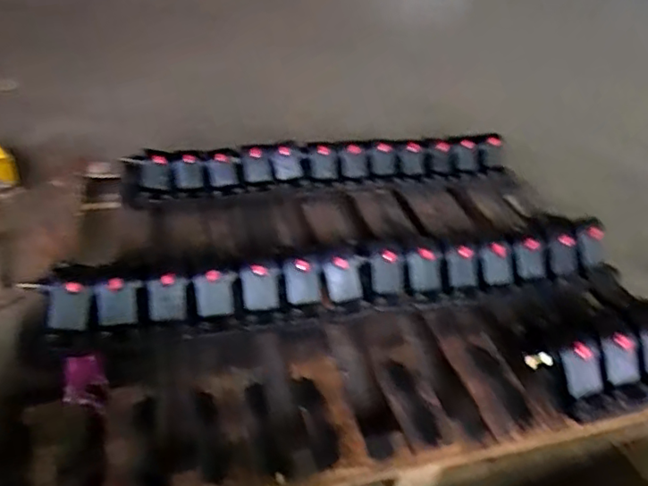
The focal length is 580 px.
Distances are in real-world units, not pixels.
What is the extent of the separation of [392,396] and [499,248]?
1.406ft

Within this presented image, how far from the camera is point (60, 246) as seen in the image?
1315 mm

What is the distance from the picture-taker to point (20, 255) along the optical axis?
52.95 inches

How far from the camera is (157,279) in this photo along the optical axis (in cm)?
106.5

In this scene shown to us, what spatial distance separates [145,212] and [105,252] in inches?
5.79

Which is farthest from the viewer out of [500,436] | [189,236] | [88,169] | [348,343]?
[88,169]

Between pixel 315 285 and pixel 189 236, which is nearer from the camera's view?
pixel 315 285

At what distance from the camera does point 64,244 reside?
4.331ft

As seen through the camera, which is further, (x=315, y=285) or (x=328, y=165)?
(x=328, y=165)

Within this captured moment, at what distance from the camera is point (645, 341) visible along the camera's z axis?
104.5 cm

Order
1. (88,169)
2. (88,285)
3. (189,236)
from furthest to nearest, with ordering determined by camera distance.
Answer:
(88,169) > (189,236) > (88,285)

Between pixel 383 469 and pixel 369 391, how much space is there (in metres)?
0.224

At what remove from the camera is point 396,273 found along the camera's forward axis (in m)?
1.175

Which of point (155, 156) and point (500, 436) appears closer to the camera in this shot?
point (500, 436)

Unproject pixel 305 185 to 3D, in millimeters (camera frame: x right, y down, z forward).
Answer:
(-48, -147, 1491)

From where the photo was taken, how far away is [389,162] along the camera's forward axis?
160.1 centimetres

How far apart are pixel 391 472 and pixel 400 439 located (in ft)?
0.189

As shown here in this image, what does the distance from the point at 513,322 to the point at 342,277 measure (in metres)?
0.342

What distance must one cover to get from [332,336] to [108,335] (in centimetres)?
41.5

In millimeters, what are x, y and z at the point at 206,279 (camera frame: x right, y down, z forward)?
(-218, 67, 1085)

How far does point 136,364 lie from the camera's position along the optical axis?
3.476 ft

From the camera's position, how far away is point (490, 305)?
46.34 inches

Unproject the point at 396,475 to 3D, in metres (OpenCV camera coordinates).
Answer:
(0.110, 0.352, 0.883)
